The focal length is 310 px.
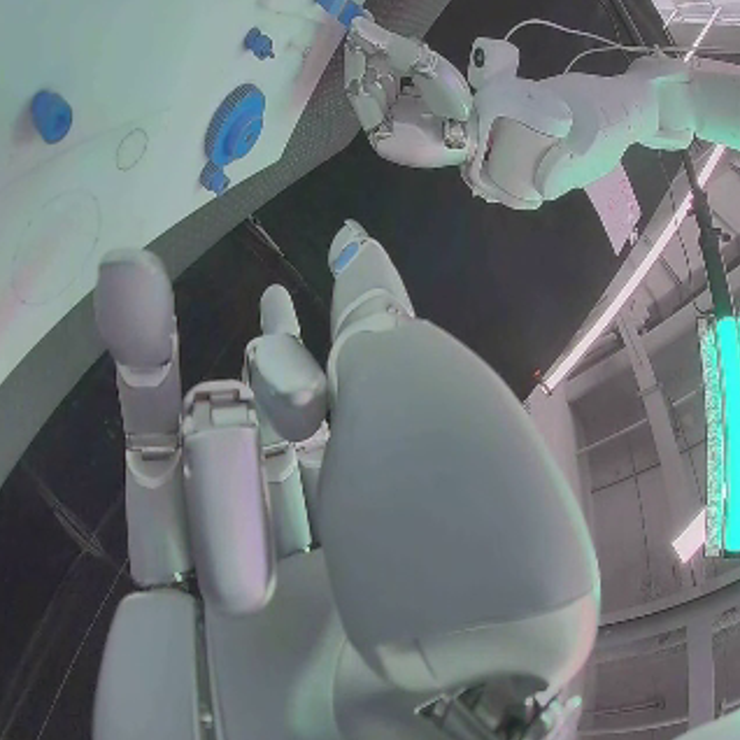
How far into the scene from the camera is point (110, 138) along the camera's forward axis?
112 mm

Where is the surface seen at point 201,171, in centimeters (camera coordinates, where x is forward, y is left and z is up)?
(22.4, 14.5, 13.6)

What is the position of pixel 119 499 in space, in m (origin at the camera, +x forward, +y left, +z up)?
(0.551, 0.564, -0.239)

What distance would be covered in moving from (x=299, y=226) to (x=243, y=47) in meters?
0.921

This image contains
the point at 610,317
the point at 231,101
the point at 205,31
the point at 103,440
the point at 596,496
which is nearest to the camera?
the point at 205,31

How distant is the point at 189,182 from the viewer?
219 mm

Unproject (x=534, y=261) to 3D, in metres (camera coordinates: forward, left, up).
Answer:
(1.066, -0.624, 0.326)

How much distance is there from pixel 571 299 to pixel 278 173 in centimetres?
118.1

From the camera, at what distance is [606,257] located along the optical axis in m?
1.038

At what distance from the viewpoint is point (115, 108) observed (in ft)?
0.333

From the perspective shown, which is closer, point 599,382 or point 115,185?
point 115,185

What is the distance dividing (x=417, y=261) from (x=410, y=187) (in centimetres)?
21.4

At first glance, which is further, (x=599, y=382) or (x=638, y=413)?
(x=599, y=382)

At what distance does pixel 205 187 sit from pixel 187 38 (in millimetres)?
127

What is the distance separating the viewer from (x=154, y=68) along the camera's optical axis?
4.28 inches

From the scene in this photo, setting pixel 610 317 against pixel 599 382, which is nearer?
pixel 610 317

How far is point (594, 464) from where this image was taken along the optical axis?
265.4cm

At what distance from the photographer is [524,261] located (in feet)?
3.510

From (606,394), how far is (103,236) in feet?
12.353

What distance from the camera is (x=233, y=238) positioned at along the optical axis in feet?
2.971

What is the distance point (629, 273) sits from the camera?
2.057 meters

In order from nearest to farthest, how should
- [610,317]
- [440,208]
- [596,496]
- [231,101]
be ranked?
[231,101] < [440,208] < [610,317] < [596,496]

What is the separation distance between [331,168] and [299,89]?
0.743 metres
